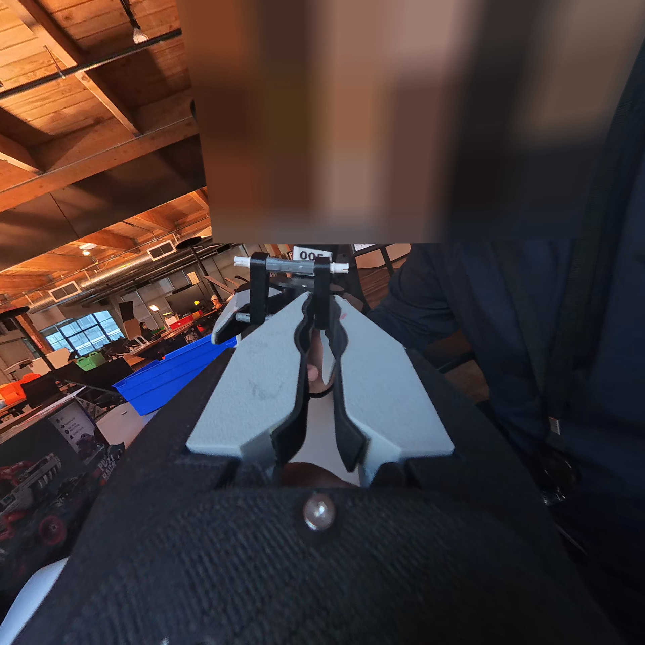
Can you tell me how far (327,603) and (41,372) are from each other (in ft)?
21.845

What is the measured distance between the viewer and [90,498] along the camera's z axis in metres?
0.340

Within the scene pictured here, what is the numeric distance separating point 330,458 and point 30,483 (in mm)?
317

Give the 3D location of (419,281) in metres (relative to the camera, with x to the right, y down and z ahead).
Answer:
(0.134, -0.057, 0.373)

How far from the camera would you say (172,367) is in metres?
0.660

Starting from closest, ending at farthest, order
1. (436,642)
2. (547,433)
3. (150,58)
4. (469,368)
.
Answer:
(436,642), (547,433), (469,368), (150,58)

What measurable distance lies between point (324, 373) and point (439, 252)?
21.3 centimetres

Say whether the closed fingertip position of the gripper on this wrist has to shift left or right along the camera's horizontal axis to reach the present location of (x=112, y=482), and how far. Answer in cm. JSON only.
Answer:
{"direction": "left", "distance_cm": 4.5}

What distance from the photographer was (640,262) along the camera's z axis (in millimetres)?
161

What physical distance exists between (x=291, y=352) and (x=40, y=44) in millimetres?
4031

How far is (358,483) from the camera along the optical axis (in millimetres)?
221

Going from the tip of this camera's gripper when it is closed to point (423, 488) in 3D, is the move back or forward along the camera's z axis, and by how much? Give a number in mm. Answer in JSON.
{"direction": "back", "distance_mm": 95}

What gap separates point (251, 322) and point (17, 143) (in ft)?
16.552

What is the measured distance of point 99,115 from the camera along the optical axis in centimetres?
324.1

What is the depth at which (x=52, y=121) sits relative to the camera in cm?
304.9

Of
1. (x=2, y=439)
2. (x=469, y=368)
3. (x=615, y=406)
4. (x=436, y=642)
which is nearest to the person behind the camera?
(x=436, y=642)

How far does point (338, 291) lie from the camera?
20.8cm

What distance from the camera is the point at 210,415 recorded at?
0.235ft

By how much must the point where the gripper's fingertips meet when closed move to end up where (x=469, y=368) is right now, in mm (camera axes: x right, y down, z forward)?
(823, 271, 1367)

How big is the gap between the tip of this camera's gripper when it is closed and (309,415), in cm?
24.1

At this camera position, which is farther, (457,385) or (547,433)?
(457,385)

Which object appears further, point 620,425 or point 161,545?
point 620,425

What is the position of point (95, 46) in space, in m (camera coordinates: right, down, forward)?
(-2.106, -2.568, 2.515)

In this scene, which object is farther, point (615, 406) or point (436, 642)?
point (615, 406)

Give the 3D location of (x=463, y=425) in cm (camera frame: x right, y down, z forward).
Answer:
(3.6, 2.6, 6.9)

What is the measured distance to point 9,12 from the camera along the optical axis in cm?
203.1

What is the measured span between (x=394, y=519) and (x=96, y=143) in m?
4.887
